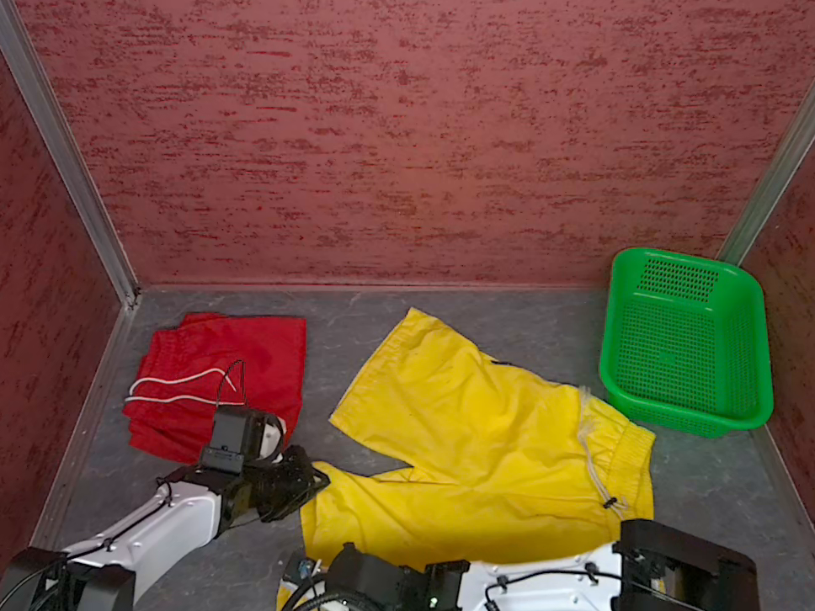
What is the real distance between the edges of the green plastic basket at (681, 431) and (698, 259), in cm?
38.0
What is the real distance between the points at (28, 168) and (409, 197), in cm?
61.3
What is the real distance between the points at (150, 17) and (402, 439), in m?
0.734
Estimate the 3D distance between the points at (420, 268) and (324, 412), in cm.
38.2
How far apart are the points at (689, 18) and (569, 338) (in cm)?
54.4
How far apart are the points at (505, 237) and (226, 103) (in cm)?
54.8
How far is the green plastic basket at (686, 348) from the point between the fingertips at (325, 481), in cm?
71.6
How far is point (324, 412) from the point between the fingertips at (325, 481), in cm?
15.7
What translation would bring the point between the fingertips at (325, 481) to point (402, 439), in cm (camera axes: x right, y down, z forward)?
11.5, -4.6, 11.0
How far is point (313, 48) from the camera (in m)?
0.891
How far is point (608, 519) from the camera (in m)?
0.917
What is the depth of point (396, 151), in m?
1.024
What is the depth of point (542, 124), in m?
0.987
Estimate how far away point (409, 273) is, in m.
1.249
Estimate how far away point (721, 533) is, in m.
0.925
